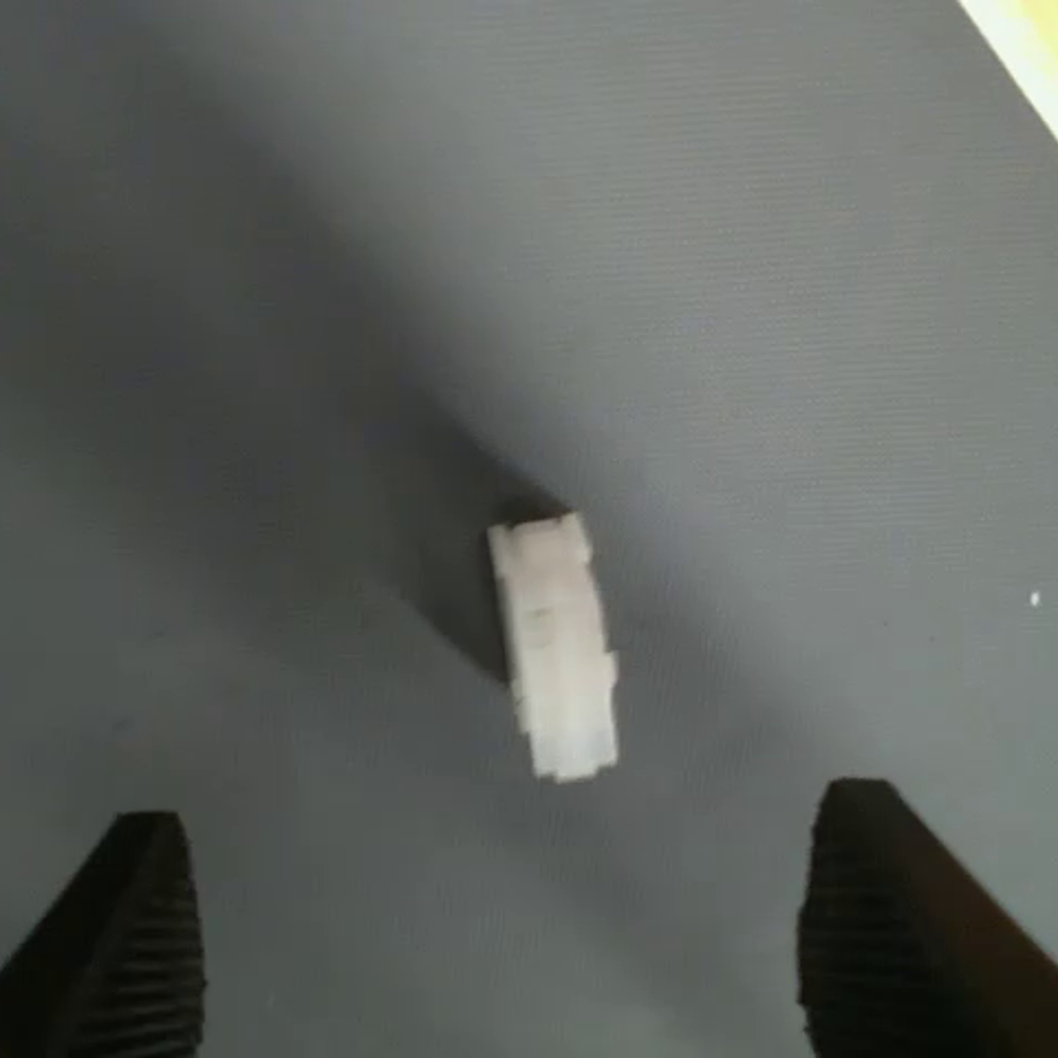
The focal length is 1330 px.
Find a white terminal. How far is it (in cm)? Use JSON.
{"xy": [554, 618], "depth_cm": 16.6}
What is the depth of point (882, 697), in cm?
18.5
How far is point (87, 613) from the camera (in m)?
0.18
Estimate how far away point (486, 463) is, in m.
0.17
